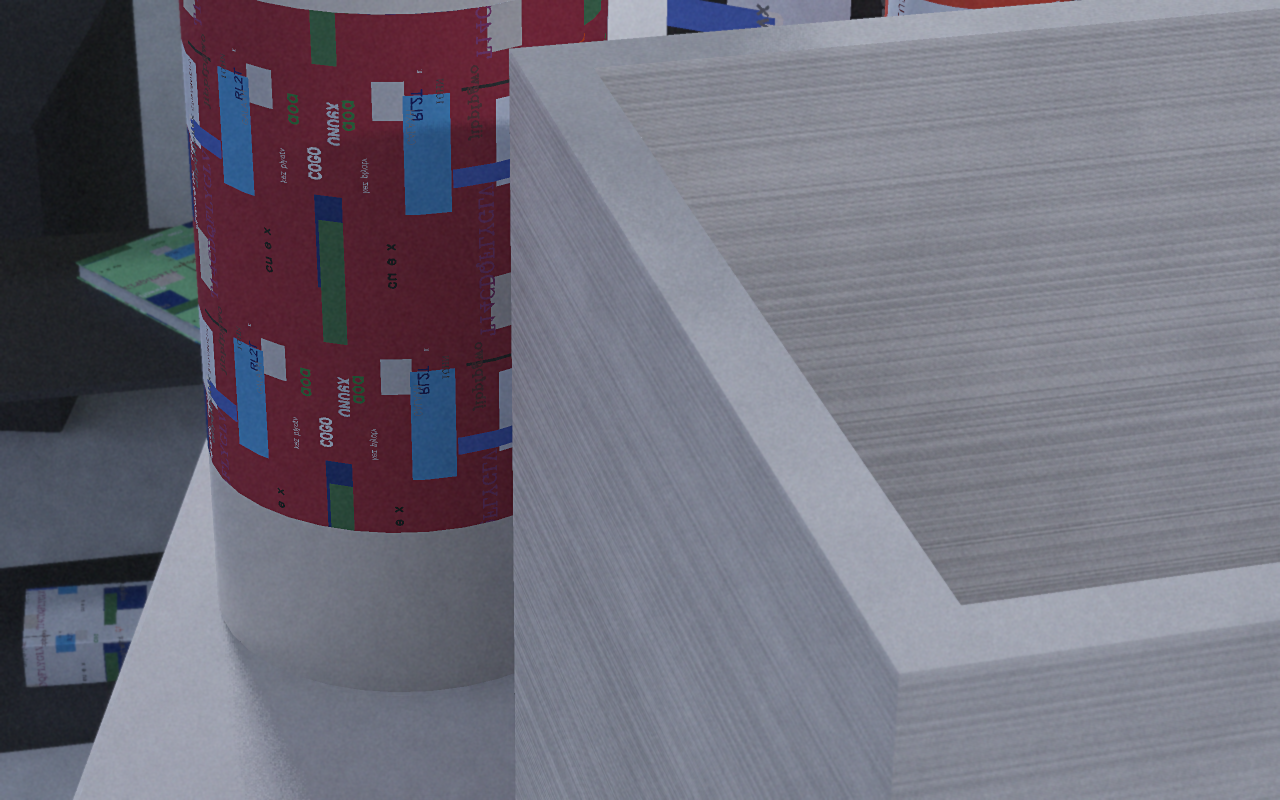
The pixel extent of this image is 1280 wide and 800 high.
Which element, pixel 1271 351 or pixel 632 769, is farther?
pixel 1271 351

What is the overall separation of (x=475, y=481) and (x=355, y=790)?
0.225ft

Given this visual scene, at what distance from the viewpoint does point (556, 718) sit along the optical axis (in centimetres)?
52.5

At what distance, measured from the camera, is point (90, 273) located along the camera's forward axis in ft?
7.093

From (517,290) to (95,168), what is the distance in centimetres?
221.7

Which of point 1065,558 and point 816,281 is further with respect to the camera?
point 1065,558

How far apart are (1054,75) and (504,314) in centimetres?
13.3

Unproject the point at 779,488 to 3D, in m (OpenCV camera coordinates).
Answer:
(0.018, 0.011, 0.369)

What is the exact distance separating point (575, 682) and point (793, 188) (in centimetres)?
9.5

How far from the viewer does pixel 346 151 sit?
570 mm

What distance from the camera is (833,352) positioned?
0.531 metres

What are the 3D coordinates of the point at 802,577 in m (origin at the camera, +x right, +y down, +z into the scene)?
(0.020, 0.022, 0.363)

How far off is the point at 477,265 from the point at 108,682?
169.2 centimetres

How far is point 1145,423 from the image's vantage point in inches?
21.94

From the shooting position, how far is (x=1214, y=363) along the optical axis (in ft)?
1.821

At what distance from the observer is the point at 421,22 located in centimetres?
55.8

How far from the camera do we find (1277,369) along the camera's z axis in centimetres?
56.0

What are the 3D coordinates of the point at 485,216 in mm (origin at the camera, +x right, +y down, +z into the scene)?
(-31, -37, 581)

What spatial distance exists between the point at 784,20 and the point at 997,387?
39.3cm

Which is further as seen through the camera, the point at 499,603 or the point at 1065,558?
the point at 499,603

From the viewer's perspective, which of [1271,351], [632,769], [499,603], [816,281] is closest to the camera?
[632,769]

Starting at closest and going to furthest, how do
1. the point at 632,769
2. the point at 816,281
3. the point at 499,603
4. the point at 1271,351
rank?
the point at 632,769
the point at 816,281
the point at 1271,351
the point at 499,603

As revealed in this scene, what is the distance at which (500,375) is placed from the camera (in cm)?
60.0
